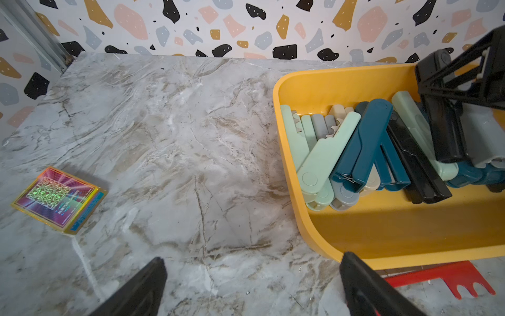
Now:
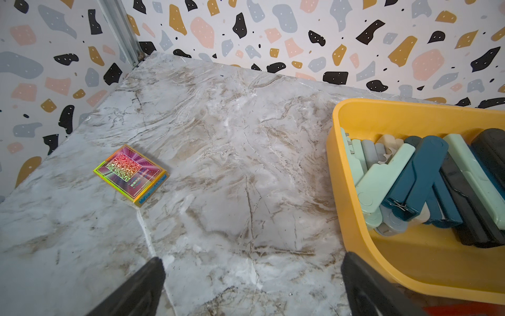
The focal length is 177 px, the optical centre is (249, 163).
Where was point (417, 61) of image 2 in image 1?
[361, 22]
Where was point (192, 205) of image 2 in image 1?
[136, 220]
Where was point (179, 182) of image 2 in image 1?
[119, 197]
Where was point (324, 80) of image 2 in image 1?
[275, 56]
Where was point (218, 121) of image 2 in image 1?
[161, 120]
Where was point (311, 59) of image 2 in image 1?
[256, 36]
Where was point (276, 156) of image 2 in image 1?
[226, 147]
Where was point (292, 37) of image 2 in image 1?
[229, 14]
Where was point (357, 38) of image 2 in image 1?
[297, 5]
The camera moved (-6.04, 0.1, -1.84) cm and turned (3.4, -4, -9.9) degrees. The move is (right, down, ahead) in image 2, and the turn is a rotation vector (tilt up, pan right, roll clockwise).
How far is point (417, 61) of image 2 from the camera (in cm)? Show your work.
Same point in image 1: (361, 22)
Lens distortion: small, but non-square pixels can throw off triangulation
Depth ≈ 37.6 cm
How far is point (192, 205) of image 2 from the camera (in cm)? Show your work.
Same point in image 1: (136, 220)
Lens distortion: small
Corrected for the turn = (136, 220) rotated by (-3.4, 4, 9.9) degrees = (142, 210)
Shift in x = 142 - 192 = -50 px
Pixels from centre = 142 - 249 = -107 px
Depth = (focal length · move right - pixels from centre · move ahead) / shift = (177 · (-6.04) - (-107) · (-1.84)) / (-50) = (-1069.08 - 196.88) / (-50) = -1265.96 / (-50) = 25.3 cm
